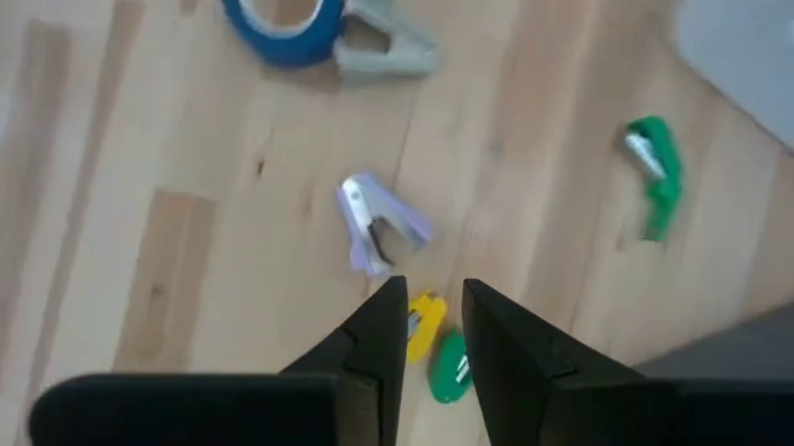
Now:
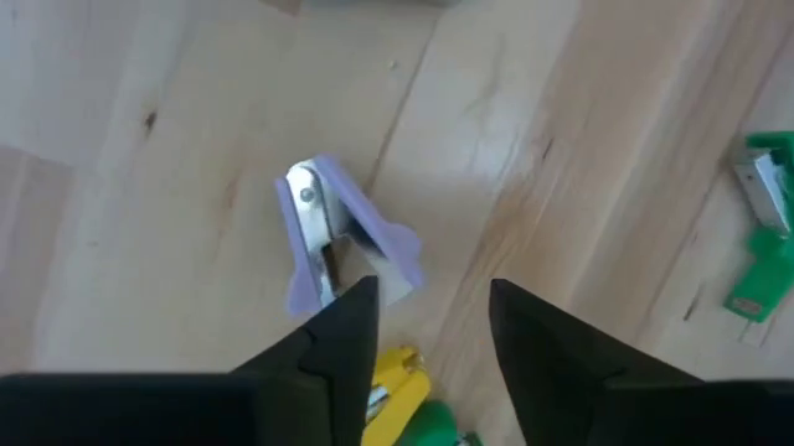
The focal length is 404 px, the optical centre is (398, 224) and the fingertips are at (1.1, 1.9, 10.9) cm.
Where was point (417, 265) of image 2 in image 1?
[429, 231]
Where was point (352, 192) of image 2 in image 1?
[383, 190]
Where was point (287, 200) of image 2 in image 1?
[343, 199]
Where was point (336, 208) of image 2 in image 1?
[373, 204]
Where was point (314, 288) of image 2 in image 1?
[366, 252]
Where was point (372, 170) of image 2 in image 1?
[393, 177]
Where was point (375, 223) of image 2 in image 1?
[399, 210]
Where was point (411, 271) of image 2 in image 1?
[425, 233]
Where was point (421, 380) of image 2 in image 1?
[440, 304]
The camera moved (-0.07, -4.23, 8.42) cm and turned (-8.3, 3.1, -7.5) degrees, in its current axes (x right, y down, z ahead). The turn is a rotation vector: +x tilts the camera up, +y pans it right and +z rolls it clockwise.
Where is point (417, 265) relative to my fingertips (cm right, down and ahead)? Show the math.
Same point in image 1: (429, 231)
Lens distortion: small
Without the rotation = (429, 231) rotated by (8.3, -3.1, 7.5) degrees = (410, 175)
Disparity in y = 175 - 265 = -90 px
Pixels from centre = 175 - 224 = -49 px
Depth = (focal length * move down - pixels from centre * move ahead) / disparity = (404 * (-4.23) - (-49) * 8.42) / (-90) = (-1708.92 - (-412.58)) / (-90) = -1296.34 / (-90) = 14.4 cm
Right of the camera = (x - centre x) * depth / focal length = (417 - 398) * 14.4 / 404 = 0.7 cm
Down from the camera = (y - centre y) * depth / focal length = (265 - 224) * 14.4 / 404 = 1.5 cm
Offset = (right, down, depth) - fingertips = (0.7, 1.5, 14.4) - (1.1, 1.9, 10.9) = (-0.4, -0.4, 3.5) cm
Between the fingers? no
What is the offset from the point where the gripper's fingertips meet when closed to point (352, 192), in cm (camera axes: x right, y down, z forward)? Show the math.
Same point in image 1: (383, 190)
Lens distortion: small
Without the rotation = (383, 190) rotated by (8.3, -3.1, 7.5) degrees = (369, 127)
Disparity in y = 127 - 192 = -65 px
Pixels from centre = 127 - 224 = -97 px
Depth = (focal length * move down - pixels from centre * move ahead) / disparity = (404 * (-4.23) - (-97) * 8.42) / (-65) = (-1708.92 - (-816.74)) / (-65) = -892.18 / (-65) = 13.7 cm
Right of the camera = (x - centre x) * depth / focal length = (352 - 398) * 13.7 / 404 = -1.6 cm
Down from the camera = (y - centre y) * depth / focal length = (192 - 224) * 13.7 / 404 = -1.1 cm
Offset = (right, down, depth) - fingertips = (-1.6, -1.1, 13.7) - (1.1, 1.9, 10.9) = (-2.7, -3.0, 2.8) cm
Between the fingers? no
